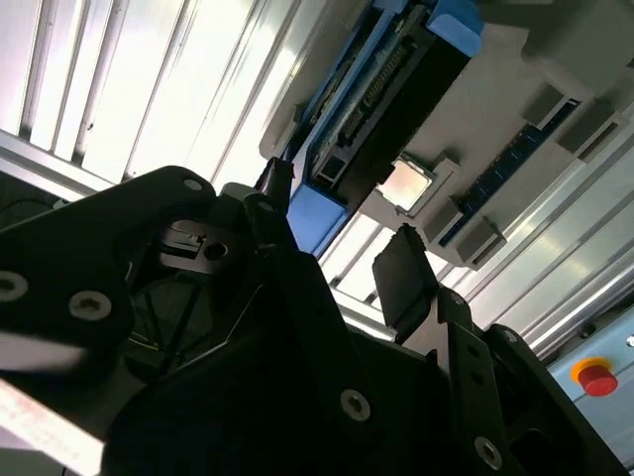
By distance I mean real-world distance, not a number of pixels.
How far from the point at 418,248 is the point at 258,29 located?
202 mm

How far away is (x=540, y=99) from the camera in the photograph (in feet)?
0.868

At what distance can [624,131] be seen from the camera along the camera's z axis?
29.0 cm

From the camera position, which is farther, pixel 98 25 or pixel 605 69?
pixel 98 25

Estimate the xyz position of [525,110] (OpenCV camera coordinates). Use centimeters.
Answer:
(14.8, -8.8, 27.4)

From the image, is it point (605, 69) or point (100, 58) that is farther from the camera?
point (100, 58)

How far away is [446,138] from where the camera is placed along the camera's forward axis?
28.5 cm

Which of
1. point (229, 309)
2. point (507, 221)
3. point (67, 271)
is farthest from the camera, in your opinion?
point (507, 221)

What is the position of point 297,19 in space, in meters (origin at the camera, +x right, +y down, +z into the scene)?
(-0.011, -0.142, 0.256)

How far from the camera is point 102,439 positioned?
0.180 feet

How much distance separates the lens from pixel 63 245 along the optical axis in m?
0.069

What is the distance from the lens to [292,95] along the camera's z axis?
10.82 inches

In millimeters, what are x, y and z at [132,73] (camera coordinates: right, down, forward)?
(-130, -115, 277)

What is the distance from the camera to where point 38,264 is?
6.3 centimetres

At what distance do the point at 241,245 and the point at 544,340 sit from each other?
41.0 cm

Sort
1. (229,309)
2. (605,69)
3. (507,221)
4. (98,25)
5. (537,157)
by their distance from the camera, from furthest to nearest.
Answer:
(507,221) → (537,157) → (98,25) → (605,69) → (229,309)

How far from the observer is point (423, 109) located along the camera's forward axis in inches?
5.21

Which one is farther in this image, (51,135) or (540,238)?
(540,238)

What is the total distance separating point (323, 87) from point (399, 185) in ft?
0.299

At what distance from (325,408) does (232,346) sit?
2.2 centimetres

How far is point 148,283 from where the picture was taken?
0.090 metres

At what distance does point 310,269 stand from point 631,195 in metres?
0.348

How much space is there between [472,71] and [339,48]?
3.56 inches
